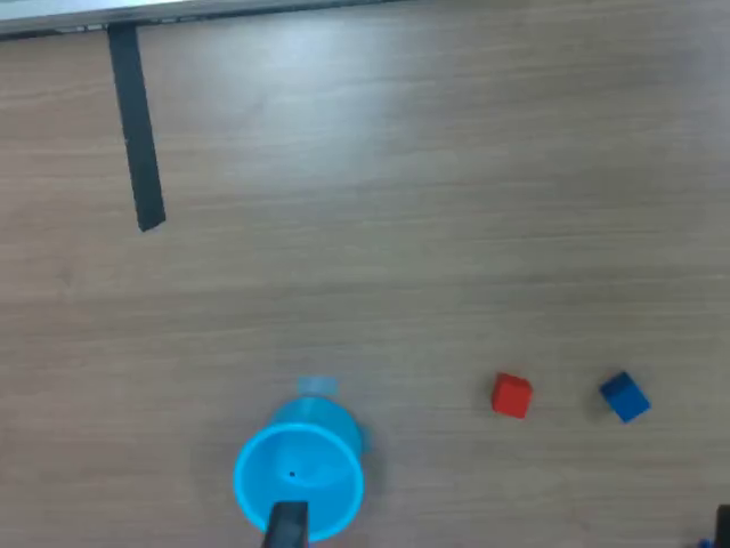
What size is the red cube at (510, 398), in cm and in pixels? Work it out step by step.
True size ≈ 3.1 cm
Edges: (506, 415), (516, 377)
Size in pixels = √((516 − 506)² + (415 − 377)²) = 39 px
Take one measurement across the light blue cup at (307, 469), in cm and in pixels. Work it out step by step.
True size ≈ 9.6 cm
Edges: (235, 469), (361, 469)
Size in pixels = 361 − 235 = 126 px
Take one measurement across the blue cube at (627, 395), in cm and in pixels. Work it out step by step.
True size ≈ 2.4 cm
Edges: (612, 406), (638, 388)
Size in pixels = √((638 − 612)² + (406 − 388)²) = 32 px
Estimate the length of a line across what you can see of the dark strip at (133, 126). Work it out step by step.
True size ≈ 2.3 cm
Edges: (122, 129), (150, 124)
Size in pixels = √((150 − 122)² + (129 − 124)²) = 28 px
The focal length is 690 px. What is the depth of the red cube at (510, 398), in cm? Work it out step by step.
Distance from the camera = focal length × true size ÷ size in pixels = 690 × 3.1 ÷ 39 = 54.8 cm
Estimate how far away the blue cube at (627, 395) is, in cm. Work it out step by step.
Distance from the camera = focal length × true size ÷ size in pixels = 690 × 2.4 ÷ 32 = 51.8 cm
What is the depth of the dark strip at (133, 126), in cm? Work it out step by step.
Distance from the camera = focal length × true size ÷ size in pixels = 690 × 2.3 ÷ 28 = 56.7 cm
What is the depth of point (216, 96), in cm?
54.5
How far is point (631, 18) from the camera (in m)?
0.508
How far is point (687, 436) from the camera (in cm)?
57.5
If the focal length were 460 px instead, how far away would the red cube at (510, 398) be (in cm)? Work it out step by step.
Distance from the camera = focal length × true size ÷ size in pixels = 460 × 3.1 ÷ 39 = 36.6 cm
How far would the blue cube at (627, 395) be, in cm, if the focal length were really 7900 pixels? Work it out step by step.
Distance from the camera = focal length × true size ÷ size in pixels = 7900 × 2.4 ÷ 32 = 592.5 cm
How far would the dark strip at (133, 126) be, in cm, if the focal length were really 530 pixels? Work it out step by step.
Distance from the camera = focal length × true size ÷ size in pixels = 530 × 2.3 ÷ 28 = 43.5 cm
